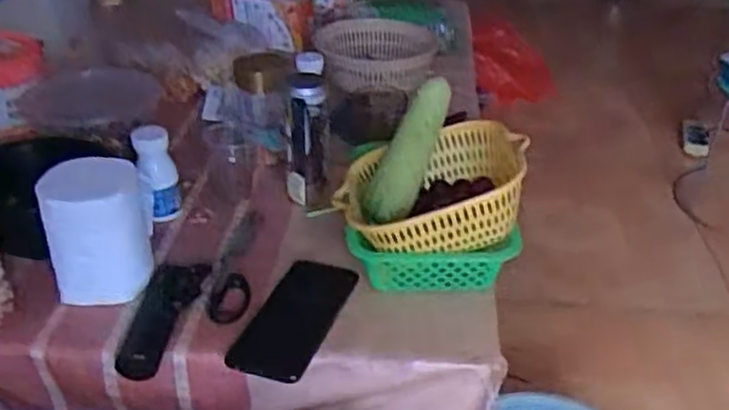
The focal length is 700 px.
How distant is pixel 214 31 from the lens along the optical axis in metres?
1.20

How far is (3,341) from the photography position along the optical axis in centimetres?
69.3

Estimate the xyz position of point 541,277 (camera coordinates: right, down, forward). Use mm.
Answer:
(397, 162, 1543)

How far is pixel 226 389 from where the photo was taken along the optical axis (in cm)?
70.6

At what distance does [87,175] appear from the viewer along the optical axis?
27.97 inches

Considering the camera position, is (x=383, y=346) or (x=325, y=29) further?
(x=325, y=29)

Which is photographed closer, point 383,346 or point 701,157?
point 383,346

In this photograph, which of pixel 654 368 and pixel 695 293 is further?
pixel 695 293

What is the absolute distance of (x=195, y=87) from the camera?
114.4 centimetres

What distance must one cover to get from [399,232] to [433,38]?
61.5 cm

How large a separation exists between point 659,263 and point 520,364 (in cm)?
48.5

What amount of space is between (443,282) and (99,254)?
0.34m

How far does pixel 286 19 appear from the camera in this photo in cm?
128.5

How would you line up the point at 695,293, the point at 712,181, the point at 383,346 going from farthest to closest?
the point at 712,181 > the point at 695,293 > the point at 383,346

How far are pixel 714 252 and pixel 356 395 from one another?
111.8 centimetres

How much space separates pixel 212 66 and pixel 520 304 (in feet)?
2.45

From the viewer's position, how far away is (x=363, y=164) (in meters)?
0.83

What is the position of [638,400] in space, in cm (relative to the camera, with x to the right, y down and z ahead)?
(47.8, 34.1, 119.0)

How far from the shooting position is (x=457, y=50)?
48.99 inches

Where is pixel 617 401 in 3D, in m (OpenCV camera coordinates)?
(0.443, 0.344, 1.199)

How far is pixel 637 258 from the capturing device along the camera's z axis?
154.7 centimetres

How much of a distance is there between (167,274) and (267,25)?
0.66 metres

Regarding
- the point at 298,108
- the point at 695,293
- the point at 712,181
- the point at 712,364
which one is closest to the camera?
the point at 298,108
